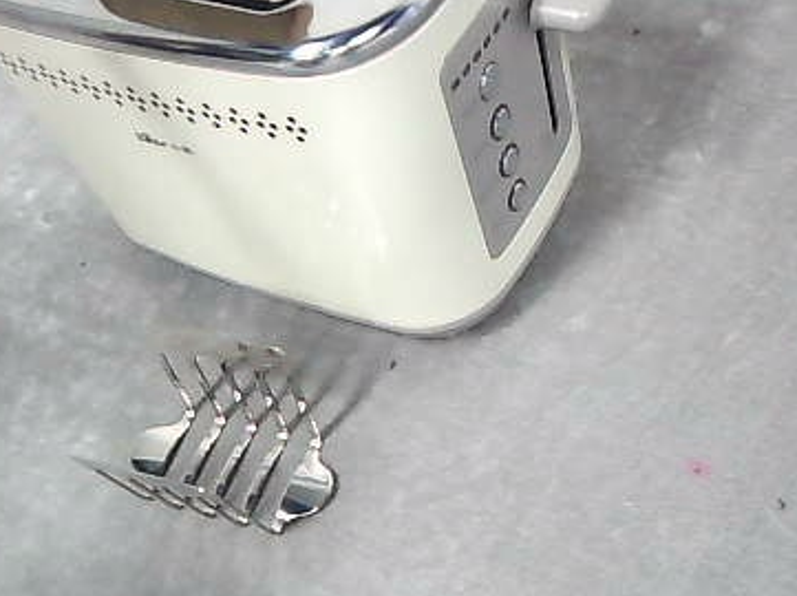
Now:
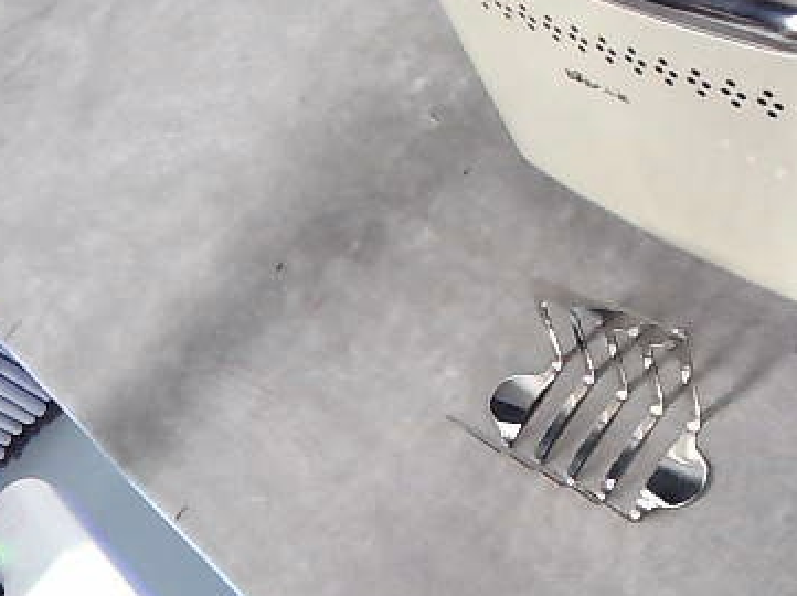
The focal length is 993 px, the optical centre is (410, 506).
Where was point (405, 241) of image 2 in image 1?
[30, 330]
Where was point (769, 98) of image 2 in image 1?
[293, 123]
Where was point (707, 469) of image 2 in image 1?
[333, 477]
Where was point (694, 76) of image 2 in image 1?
[233, 114]
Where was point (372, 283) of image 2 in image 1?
[1, 372]
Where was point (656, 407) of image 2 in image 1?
[282, 433]
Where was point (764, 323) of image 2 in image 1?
[361, 351]
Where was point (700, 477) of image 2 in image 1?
[328, 485]
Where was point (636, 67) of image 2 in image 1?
[188, 116]
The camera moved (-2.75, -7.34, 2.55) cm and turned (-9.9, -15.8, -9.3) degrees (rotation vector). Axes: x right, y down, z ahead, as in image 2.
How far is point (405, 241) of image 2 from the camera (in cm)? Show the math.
In image 1: (30, 330)
Lens distortion: small
Corrected for the turn = (30, 330) rotated by (9.9, 15.8, 9.3) degrees = (355, 124)
Parallax in y = 124 - 241 = -117 px
Pixels from centre = 124 - 506 = -382 px
Depth = (focal length * move down - pixels from centre * move ahead) / parallax = (993 * (-7.34) - (-382) * 2.55) / (-117) = (-7288.62 - (-974.1)) / (-117) = -6314.52 / (-117) = 54.0 cm
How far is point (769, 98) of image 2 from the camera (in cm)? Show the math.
In image 1: (293, 123)
Lens distortion: small
Corrected for the turn = (293, 123) rotated by (9.9, 15.8, 9.3) degrees = (656, -91)
Parallax in y = -91 - 98 = -189 px
Pixels from centre = -91 - 506 = -597 px
Depth = (focal length * move down - pixels from centre * move ahead) / parallax = (993 * (-7.34) - (-597) * 2.55) / (-189) = (-7288.62 - (-1522.35)) / (-189) = -5766.27 / (-189) = 30.5 cm
